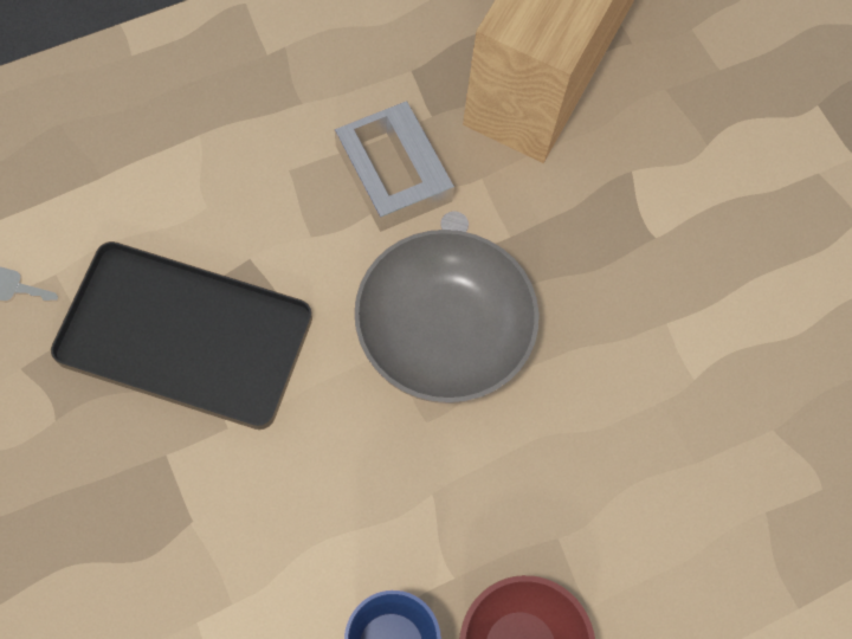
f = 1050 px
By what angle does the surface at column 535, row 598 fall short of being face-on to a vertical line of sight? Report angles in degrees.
57 deg.
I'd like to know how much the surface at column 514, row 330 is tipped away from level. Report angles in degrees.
43 deg.
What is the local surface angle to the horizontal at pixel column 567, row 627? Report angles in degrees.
56 deg.
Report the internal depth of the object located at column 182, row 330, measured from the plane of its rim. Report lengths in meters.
0.009 metres.
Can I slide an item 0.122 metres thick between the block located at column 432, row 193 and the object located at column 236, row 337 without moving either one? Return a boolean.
False
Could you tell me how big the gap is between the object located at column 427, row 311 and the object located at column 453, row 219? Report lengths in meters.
0.023 metres.
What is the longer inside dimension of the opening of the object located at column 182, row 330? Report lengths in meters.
0.151 metres.
